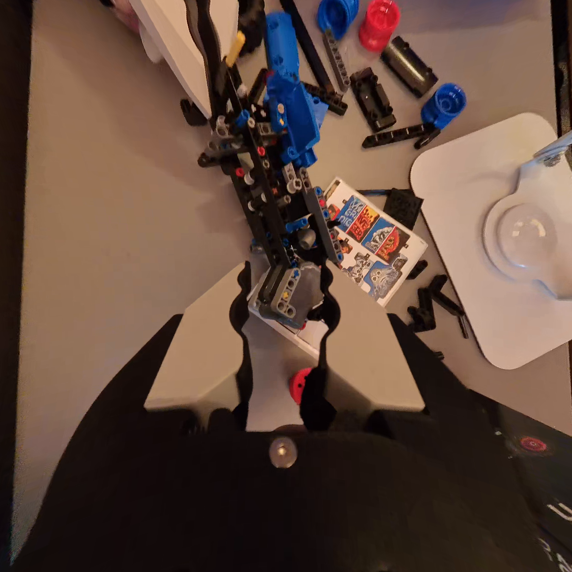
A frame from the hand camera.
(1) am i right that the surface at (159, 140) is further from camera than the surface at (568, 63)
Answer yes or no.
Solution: no
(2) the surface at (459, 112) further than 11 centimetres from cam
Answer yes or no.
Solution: yes
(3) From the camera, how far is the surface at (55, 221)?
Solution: about 19.6 centimetres
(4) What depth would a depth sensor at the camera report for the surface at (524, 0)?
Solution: about 25.3 centimetres
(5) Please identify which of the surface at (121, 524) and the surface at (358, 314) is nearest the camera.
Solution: the surface at (121, 524)
